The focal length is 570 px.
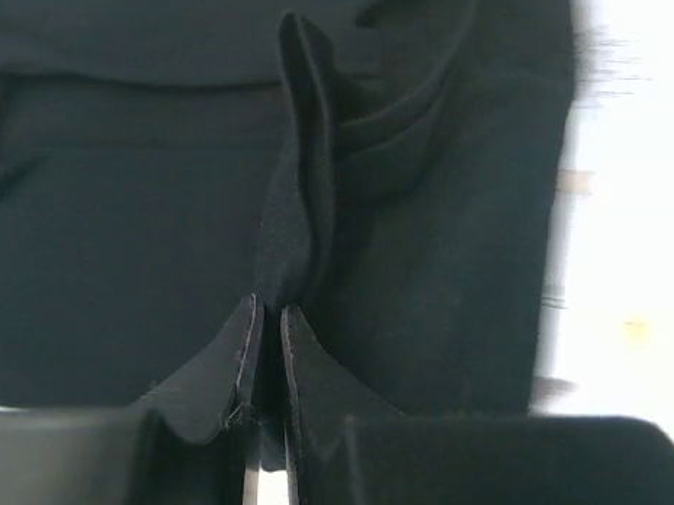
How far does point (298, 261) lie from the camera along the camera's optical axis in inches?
6.23

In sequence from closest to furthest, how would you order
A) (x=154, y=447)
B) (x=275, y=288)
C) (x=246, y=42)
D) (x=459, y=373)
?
1. (x=154, y=447)
2. (x=275, y=288)
3. (x=459, y=373)
4. (x=246, y=42)

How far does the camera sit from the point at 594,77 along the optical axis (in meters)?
0.213

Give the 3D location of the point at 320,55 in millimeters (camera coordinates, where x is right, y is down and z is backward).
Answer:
(-5, -58, -167)

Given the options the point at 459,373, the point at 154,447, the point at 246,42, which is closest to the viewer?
the point at 154,447

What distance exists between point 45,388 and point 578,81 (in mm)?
255

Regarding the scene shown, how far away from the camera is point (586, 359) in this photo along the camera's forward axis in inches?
8.36

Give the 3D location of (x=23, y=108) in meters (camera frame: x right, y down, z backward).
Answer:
(-0.143, -0.066, -0.245)

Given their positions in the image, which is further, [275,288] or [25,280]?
[25,280]

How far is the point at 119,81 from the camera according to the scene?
0.781ft

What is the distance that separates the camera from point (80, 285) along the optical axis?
0.795ft

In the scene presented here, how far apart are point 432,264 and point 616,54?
0.100 meters

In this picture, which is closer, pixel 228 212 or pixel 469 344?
pixel 469 344

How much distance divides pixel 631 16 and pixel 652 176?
2.27 inches

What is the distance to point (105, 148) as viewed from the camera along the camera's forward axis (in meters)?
0.241

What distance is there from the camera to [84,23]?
241 mm

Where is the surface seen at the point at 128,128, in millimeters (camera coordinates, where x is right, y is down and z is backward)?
(-91, -54, -240)

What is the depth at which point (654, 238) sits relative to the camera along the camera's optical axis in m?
0.209

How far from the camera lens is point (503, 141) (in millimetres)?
214

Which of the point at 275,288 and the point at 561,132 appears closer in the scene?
the point at 275,288

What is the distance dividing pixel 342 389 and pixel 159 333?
16.8 centimetres

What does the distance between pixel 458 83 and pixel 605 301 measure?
94mm

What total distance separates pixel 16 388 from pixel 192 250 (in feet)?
0.363
